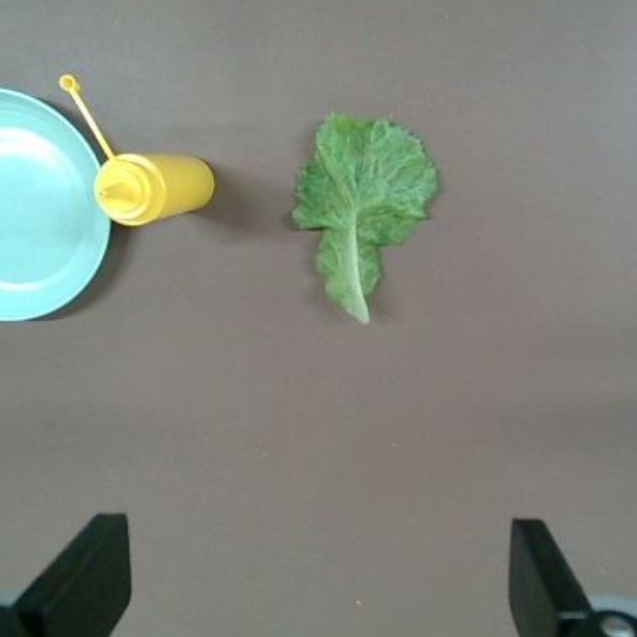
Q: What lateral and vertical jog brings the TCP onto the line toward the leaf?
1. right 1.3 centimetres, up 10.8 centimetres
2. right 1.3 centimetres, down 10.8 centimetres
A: 1.
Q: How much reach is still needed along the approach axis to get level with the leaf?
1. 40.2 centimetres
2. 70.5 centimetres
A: 1.
